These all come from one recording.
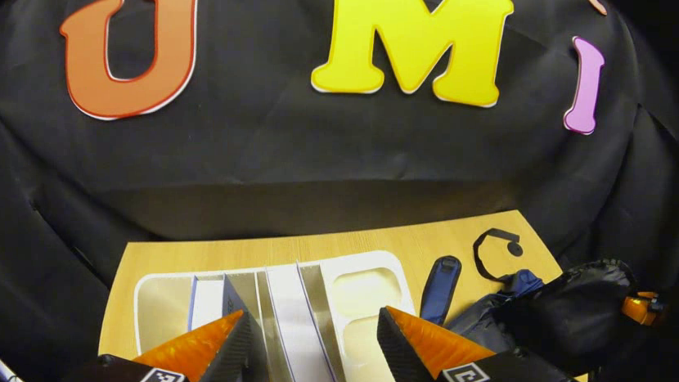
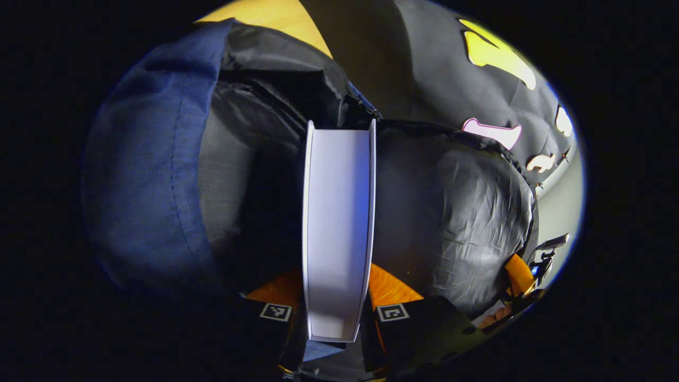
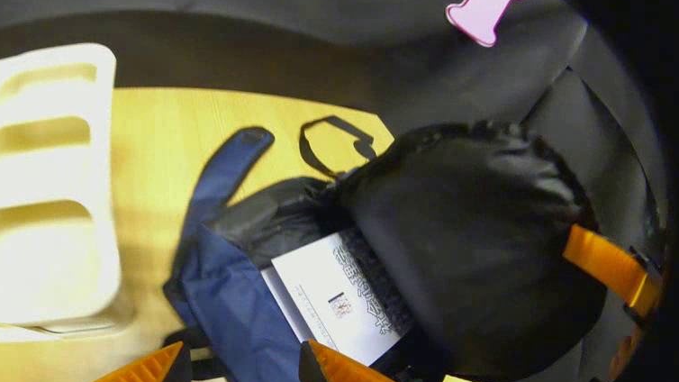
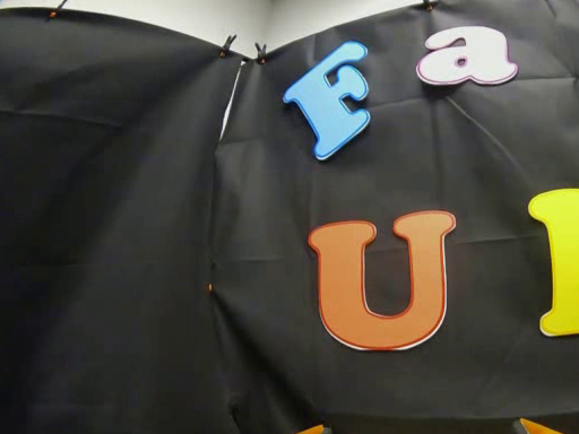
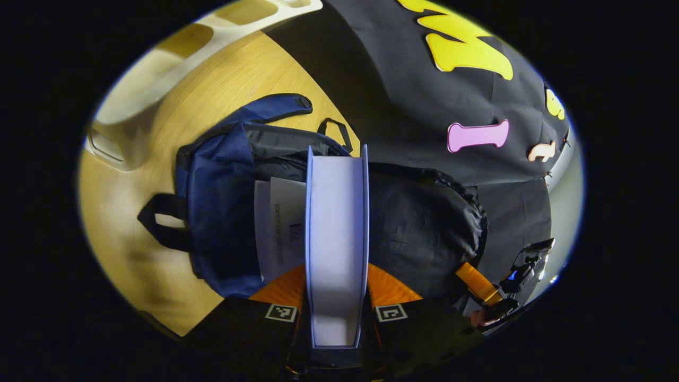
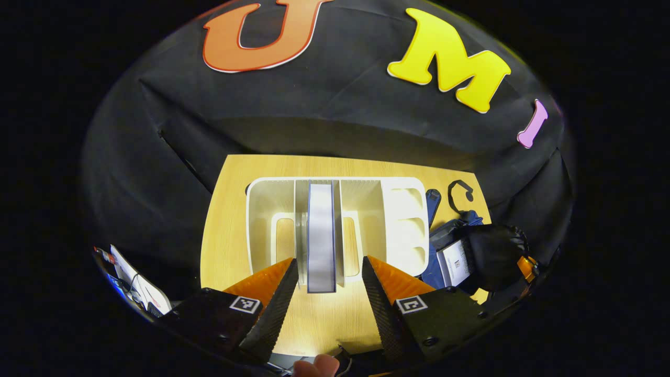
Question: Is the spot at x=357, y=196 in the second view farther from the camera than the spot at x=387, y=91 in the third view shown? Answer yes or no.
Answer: no

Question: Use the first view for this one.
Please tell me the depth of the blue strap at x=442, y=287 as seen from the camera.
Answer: 470 millimeters

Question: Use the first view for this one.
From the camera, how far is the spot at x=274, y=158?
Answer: 398 millimeters

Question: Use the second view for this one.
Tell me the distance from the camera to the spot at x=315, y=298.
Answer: 85 millimeters

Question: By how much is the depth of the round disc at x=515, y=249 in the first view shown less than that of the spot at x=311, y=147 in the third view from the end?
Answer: 183 millimeters

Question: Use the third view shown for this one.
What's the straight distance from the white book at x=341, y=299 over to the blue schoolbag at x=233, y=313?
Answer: 113 millimeters

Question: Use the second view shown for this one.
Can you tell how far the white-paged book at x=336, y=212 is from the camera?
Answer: 86 millimeters

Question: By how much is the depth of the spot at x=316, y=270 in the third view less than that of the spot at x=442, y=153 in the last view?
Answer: 218 millimeters

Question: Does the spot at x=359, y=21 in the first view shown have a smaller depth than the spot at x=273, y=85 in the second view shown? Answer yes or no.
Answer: no

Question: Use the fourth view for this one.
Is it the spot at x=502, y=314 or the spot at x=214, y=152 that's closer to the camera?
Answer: the spot at x=502, y=314

